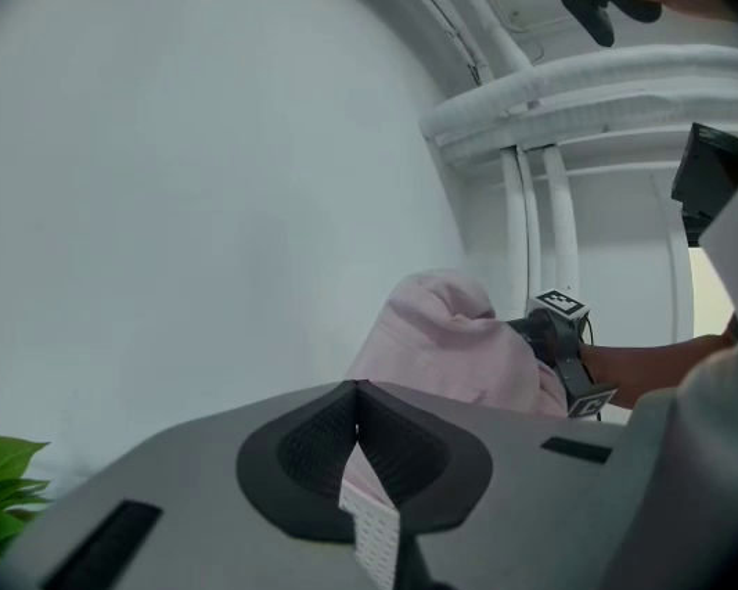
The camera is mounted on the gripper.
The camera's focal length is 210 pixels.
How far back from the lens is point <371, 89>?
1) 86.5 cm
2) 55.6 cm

2)

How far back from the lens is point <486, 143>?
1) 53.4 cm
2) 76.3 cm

2)

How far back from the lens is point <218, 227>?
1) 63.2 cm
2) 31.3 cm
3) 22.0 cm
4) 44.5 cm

2)

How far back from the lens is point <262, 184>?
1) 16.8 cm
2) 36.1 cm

2)

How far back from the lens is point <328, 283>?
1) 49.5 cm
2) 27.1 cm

1)

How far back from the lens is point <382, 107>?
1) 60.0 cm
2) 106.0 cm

1)

